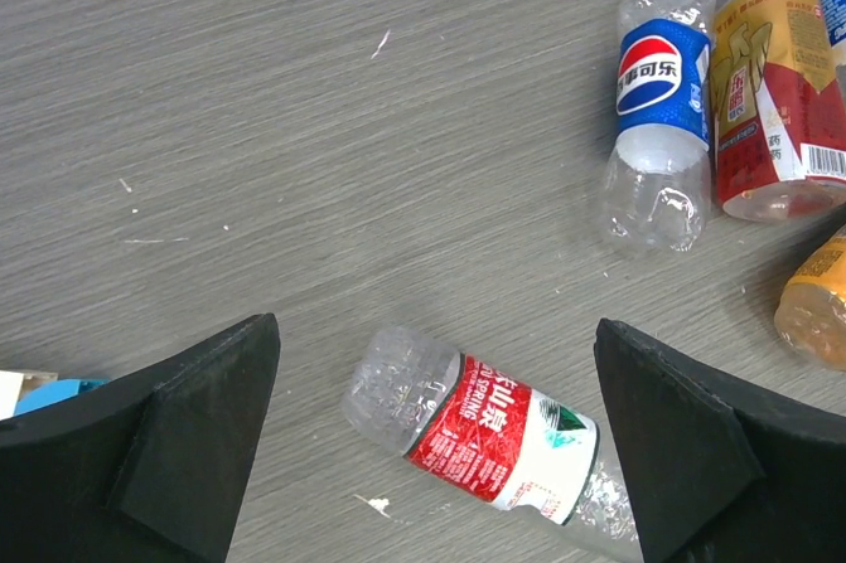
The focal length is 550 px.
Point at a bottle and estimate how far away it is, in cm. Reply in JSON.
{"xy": [454, 417], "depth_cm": 26.7}
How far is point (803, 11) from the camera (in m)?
0.330
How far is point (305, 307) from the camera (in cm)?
33.0
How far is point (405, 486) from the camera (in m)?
0.315
